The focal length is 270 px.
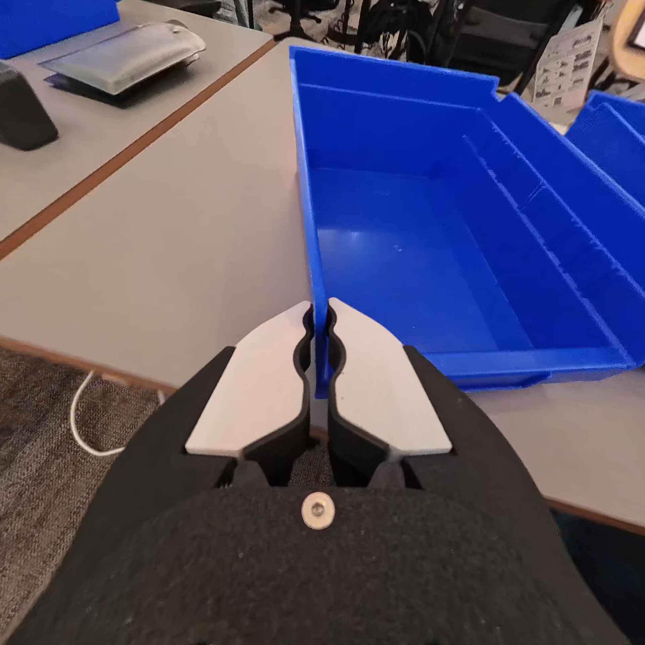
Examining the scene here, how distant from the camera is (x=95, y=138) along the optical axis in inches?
12.21

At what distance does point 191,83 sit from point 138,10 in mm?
362

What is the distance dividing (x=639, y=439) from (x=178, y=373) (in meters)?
0.33

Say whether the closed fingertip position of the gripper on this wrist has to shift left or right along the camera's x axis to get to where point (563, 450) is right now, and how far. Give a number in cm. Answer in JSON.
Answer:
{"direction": "right", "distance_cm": 16.8}

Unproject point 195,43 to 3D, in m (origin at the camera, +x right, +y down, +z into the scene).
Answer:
(-0.195, -0.428, 0.415)

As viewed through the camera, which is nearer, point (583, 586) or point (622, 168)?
point (583, 586)

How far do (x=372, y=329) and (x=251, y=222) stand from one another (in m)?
0.21

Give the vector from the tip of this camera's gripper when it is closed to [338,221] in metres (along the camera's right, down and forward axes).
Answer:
(0.018, -0.094, 0.135)

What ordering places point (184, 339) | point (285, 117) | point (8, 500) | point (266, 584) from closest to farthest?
point (266, 584) → point (184, 339) → point (285, 117) → point (8, 500)

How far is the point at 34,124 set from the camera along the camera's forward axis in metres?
0.28

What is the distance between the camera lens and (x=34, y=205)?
0.24 meters

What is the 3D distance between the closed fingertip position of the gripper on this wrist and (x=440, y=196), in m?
0.27

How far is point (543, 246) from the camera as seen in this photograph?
21.9 cm

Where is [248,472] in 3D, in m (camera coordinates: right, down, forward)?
(-0.016, 0.032, 0.058)

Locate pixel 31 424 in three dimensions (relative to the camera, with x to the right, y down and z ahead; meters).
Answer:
(-0.815, 0.286, 0.757)

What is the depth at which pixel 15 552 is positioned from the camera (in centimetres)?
62.5

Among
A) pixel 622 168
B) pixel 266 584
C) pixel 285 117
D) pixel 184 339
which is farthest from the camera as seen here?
pixel 285 117

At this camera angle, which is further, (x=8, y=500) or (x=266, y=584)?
(x=8, y=500)

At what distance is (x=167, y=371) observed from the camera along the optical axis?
0.18 metres

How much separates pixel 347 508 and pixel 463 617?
0.067ft

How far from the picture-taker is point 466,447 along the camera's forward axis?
0.208ft

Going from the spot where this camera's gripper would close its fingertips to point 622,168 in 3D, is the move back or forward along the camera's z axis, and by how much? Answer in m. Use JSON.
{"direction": "forward", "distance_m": 0.106}

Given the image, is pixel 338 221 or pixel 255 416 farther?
pixel 338 221

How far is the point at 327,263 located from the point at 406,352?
0.553 feet

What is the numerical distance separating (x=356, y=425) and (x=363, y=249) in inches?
8.62

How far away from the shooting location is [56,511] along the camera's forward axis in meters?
0.67

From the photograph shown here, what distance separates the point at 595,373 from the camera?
168mm
